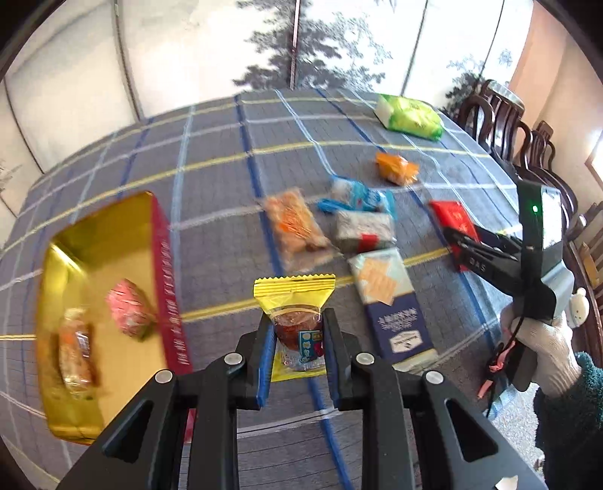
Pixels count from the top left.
To fit around the orange-wrapped snack at pixel (304,245), the fingers should spread 4.2 centimetres.
Comparing how far the gold tray at pixel (122,240) and the yellow-wrapped snack at pixel (292,302) are from the camera, the nearer is the yellow-wrapped snack.
The range from the camera to the orange-wrapped snack at pixel (304,245) is 21.9 centimetres.
